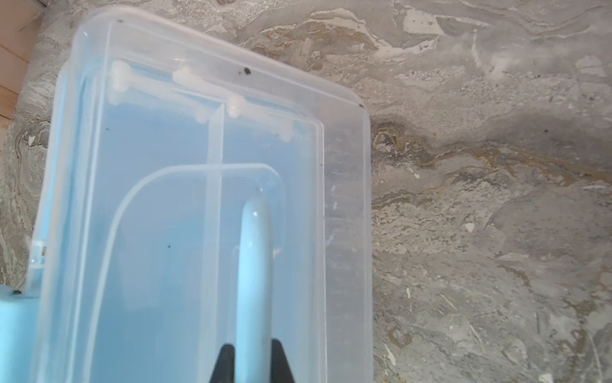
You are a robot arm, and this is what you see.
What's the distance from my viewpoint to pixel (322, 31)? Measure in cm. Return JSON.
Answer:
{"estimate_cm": 30.2}
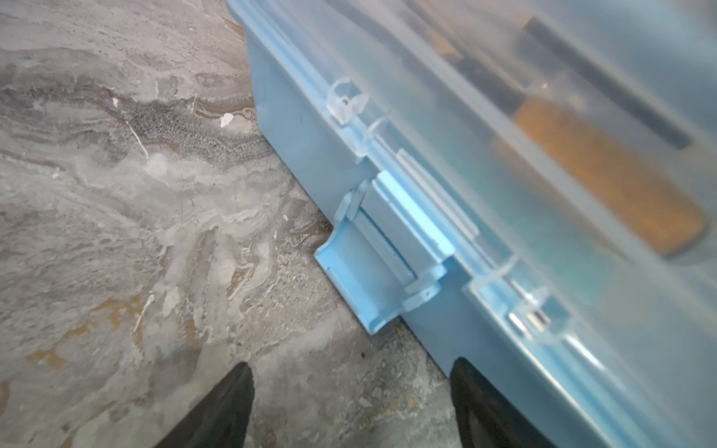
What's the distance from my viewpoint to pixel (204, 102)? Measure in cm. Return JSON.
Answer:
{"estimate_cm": 17.1}
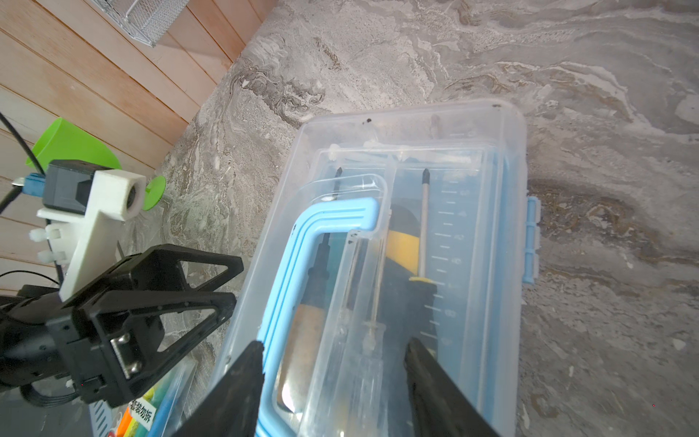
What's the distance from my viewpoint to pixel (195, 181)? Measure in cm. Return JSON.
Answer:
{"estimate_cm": 45.4}
